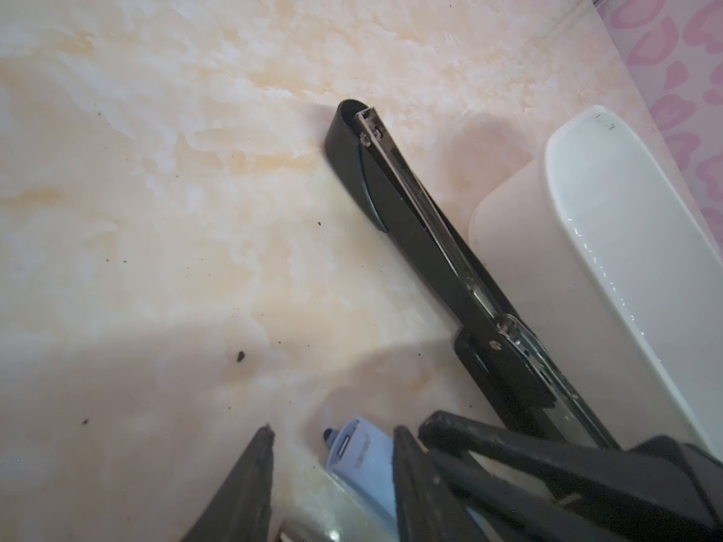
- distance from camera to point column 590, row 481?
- about 10.3 centimeters
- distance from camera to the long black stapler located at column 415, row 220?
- about 16.1 centimeters
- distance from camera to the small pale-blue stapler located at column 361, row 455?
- about 12.5 centimeters
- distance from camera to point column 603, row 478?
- about 10.3 centimeters
